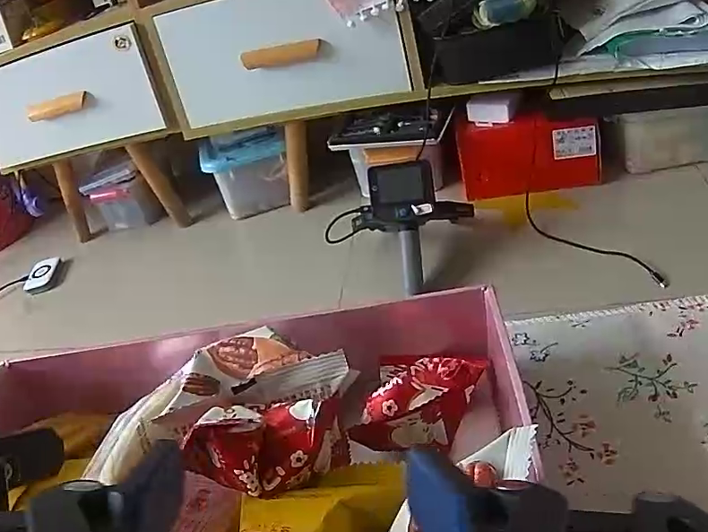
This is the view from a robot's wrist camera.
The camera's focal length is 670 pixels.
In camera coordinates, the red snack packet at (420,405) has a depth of 248 millimeters.
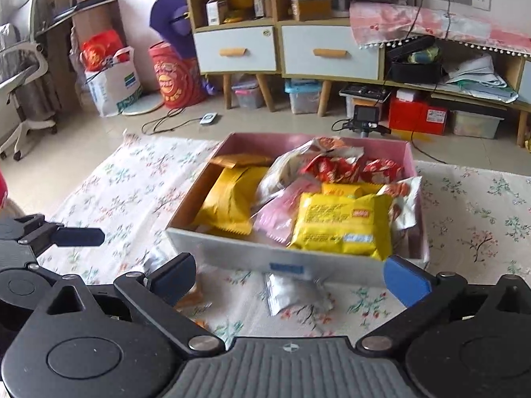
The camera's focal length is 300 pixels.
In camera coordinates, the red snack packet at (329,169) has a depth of 318 millimeters.
